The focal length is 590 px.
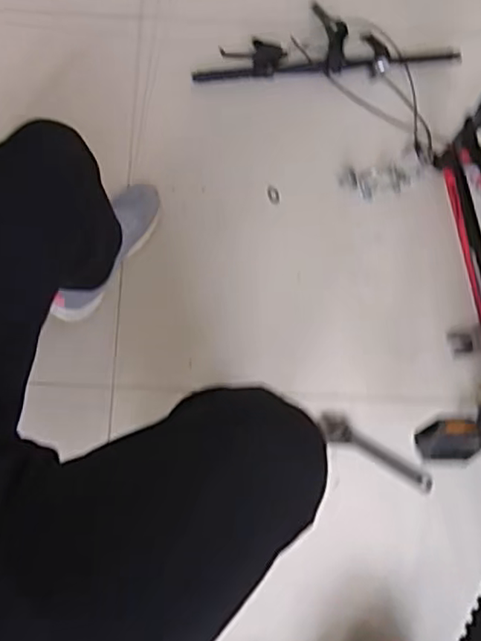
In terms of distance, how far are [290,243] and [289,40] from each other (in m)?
0.41

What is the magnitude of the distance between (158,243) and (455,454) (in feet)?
1.84

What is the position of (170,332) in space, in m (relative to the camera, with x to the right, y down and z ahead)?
(-0.125, 0.015, 1.051)

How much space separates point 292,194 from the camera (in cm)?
110.9

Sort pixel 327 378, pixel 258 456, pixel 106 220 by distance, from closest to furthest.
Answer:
pixel 258 456 < pixel 106 220 < pixel 327 378

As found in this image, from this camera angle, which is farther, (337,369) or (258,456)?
(337,369)

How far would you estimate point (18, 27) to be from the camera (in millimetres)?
1133

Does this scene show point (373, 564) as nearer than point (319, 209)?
Yes

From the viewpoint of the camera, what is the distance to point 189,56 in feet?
3.69

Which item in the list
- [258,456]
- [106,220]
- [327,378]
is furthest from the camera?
[327,378]

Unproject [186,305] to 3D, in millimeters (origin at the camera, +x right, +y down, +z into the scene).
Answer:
(-99, -33, 1061)

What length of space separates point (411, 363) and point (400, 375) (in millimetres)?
29

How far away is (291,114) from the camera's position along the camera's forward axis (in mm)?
1130

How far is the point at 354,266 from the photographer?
3.596 feet

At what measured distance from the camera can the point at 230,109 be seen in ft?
3.72

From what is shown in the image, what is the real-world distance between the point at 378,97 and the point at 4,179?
76.3cm

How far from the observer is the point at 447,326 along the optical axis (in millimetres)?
1076

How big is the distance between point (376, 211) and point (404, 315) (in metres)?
0.19

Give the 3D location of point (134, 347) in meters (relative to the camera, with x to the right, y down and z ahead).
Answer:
(-0.186, 0.041, 1.034)

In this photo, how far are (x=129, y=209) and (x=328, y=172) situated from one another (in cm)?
38.1

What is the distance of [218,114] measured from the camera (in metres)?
1.13

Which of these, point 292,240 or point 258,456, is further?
point 292,240

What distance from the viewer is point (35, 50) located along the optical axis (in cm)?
112.9
